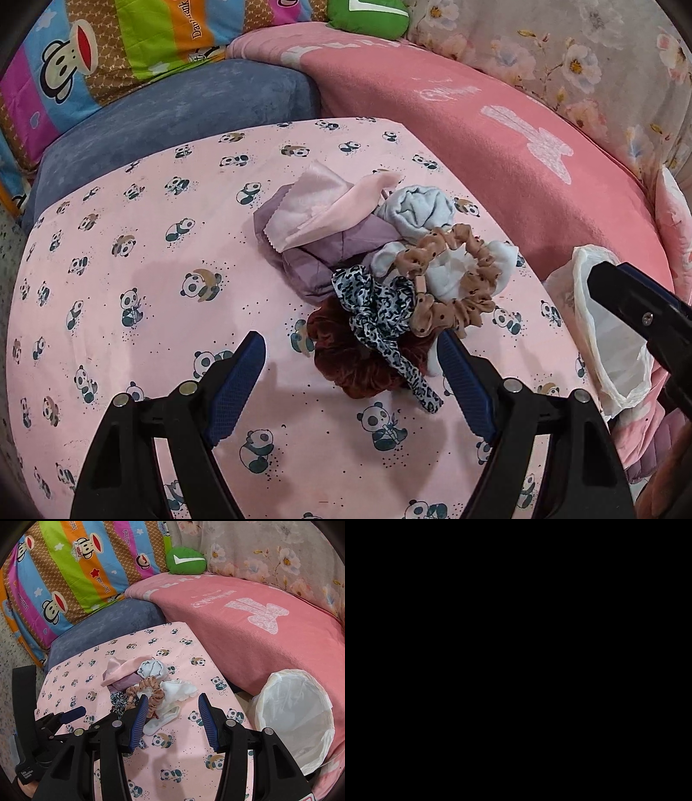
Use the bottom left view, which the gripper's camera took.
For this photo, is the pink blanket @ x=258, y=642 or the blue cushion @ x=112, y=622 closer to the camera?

The pink blanket

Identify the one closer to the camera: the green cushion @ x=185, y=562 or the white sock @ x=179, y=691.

The white sock

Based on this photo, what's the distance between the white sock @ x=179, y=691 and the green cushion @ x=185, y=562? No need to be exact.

Approx. 45 in

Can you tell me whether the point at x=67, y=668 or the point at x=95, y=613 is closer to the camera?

The point at x=67, y=668

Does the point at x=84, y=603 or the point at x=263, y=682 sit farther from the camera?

The point at x=84, y=603

